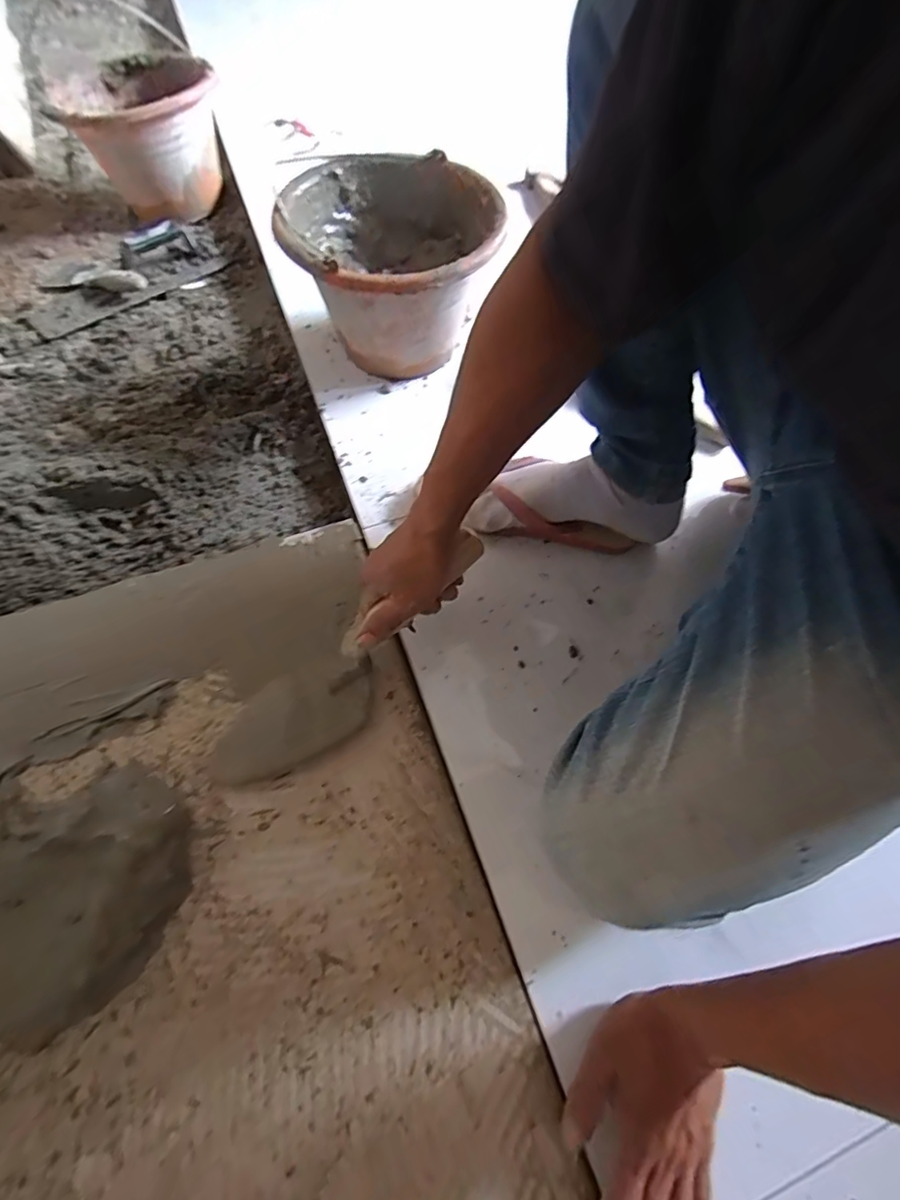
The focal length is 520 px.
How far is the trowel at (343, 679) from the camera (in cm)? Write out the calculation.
Edge pixels: (215, 778), (482, 547)
Actual span ≈ 32.3 cm
Apparent span = √((482 - 215)² + (778 - 547)²) = 353 px
Distance from the camera = focal length × actual span / apparent span = 520 × 32.3 / 353 = 47.6 cm
